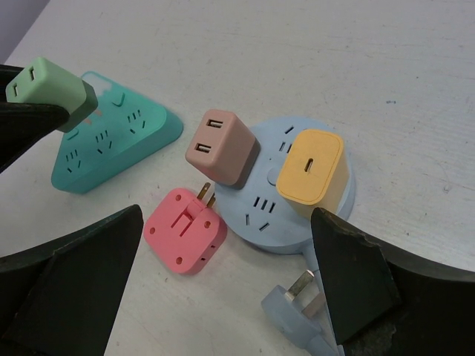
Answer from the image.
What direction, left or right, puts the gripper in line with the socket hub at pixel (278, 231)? Right.
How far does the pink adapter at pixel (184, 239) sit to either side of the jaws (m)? 0.037 m left.
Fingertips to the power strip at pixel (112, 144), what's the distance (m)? 0.191 m.
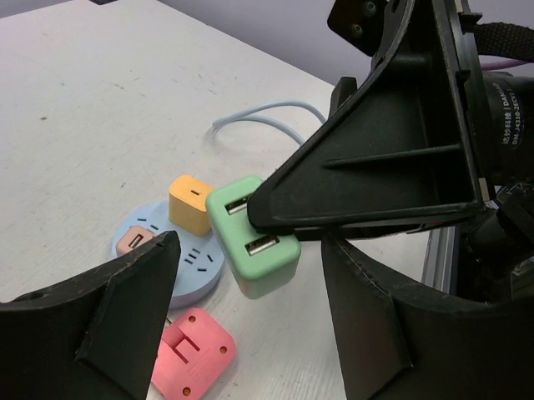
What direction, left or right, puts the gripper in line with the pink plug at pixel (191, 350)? Left.
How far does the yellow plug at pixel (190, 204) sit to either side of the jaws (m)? 0.054 m left.
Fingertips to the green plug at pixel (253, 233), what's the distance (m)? 0.028 m.
